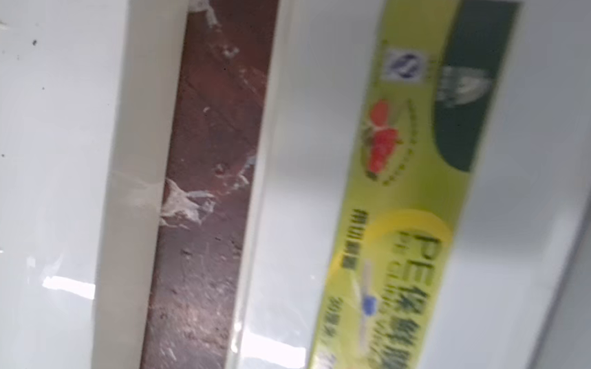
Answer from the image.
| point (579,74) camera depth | 133 mm |
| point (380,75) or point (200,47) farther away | point (200,47) |
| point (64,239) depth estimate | 170 mm |
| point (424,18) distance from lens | 126 mm |
